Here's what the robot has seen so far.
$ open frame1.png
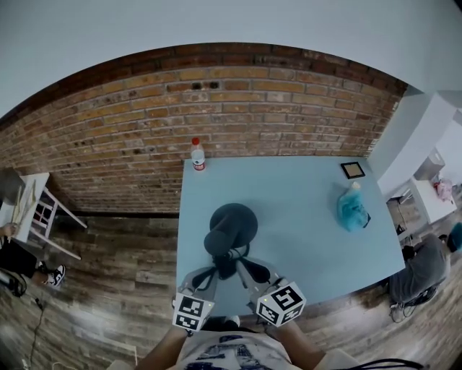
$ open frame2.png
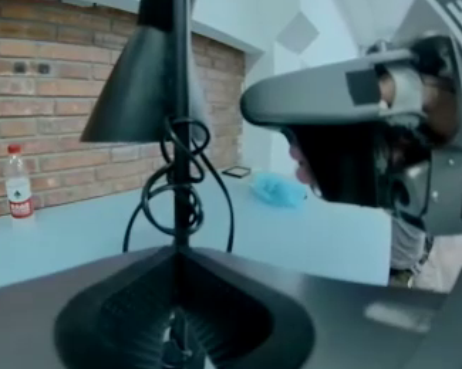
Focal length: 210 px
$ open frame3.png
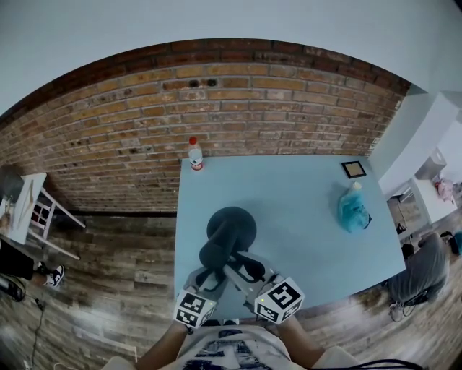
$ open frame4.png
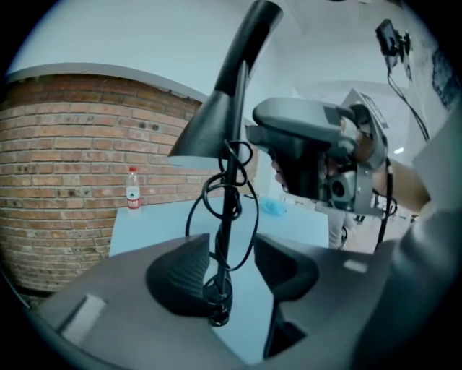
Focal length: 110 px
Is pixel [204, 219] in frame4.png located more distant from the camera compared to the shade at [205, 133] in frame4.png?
Yep.
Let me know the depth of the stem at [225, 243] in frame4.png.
0.113 meters.
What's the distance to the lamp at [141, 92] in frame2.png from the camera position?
0.130 meters.
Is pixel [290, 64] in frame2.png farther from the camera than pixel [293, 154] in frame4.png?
Yep.
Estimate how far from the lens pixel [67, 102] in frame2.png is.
0.486 meters.
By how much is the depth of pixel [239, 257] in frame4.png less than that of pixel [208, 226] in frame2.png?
0.291 meters.
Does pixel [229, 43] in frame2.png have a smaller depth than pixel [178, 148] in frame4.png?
Nope.
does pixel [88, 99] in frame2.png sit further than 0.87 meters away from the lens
Nope.
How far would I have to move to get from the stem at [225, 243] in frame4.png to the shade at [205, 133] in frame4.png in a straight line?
0.124 meters.
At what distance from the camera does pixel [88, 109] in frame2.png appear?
0.549 meters.
